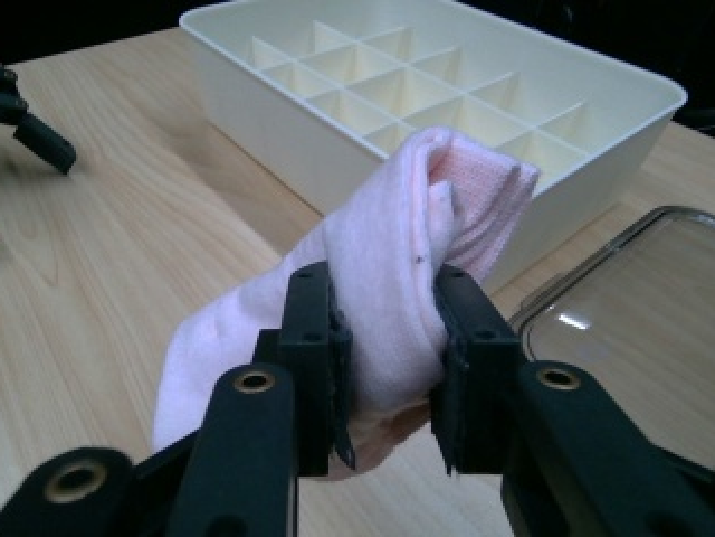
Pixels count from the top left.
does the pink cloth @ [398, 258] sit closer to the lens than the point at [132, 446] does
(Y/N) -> Y
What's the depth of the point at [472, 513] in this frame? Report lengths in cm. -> 19.2
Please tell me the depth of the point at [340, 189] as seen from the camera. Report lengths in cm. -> 27.4
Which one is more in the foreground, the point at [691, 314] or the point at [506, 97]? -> point at [691, 314]
